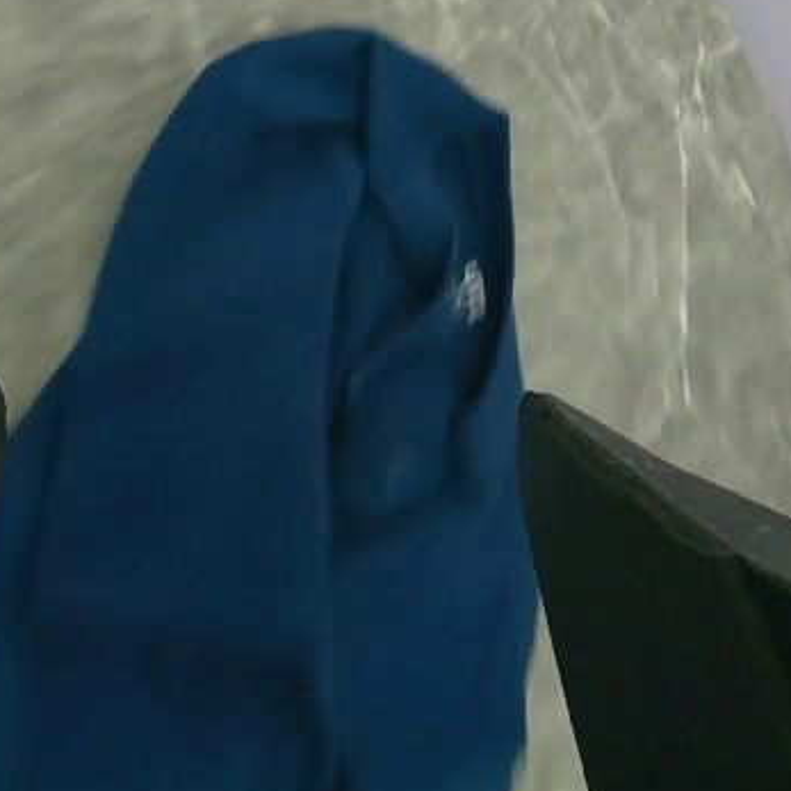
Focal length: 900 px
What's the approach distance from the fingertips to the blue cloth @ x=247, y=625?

It's 0.020 meters.

